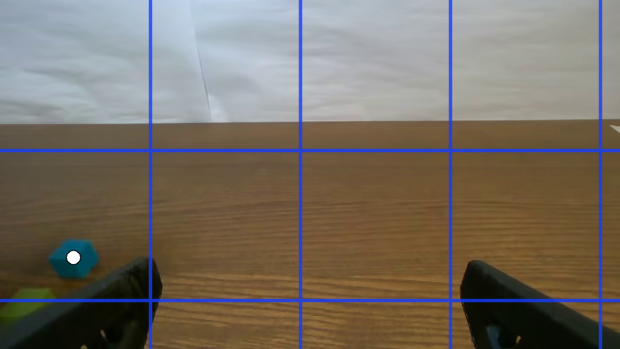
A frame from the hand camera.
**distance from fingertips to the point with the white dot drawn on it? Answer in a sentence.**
It's 31.6cm.

